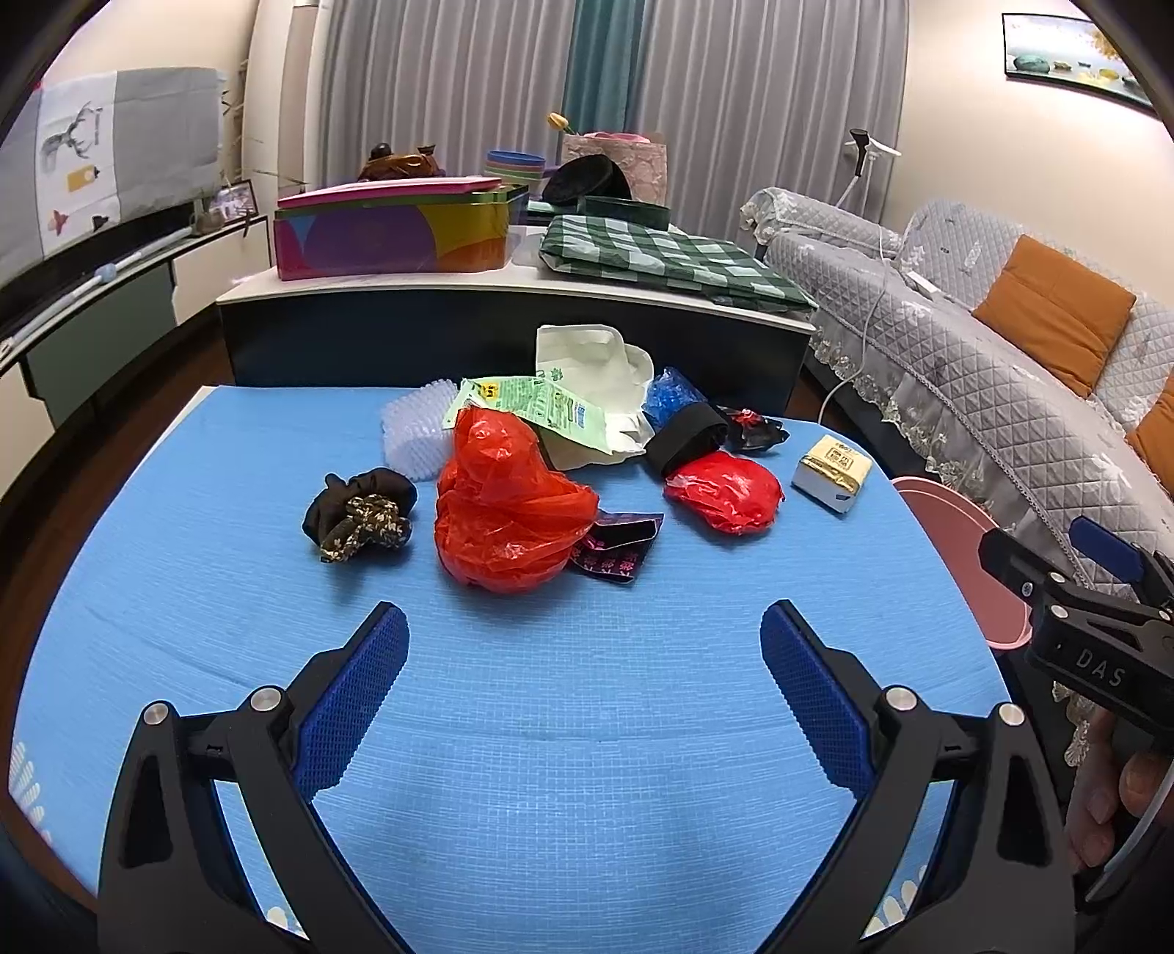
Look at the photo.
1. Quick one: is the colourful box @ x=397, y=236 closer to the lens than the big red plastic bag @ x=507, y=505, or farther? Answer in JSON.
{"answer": "farther"}
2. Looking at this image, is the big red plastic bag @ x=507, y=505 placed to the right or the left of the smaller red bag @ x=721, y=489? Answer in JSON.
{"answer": "left"}
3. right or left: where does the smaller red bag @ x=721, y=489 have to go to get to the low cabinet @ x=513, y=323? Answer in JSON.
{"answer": "left"}
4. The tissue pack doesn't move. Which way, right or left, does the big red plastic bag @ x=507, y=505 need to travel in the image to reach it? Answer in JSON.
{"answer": "right"}
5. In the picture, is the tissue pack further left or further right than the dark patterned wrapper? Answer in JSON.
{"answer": "right"}
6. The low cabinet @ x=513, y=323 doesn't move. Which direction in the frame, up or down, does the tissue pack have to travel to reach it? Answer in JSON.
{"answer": "up"}
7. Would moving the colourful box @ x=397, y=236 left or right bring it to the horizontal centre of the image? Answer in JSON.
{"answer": "right"}
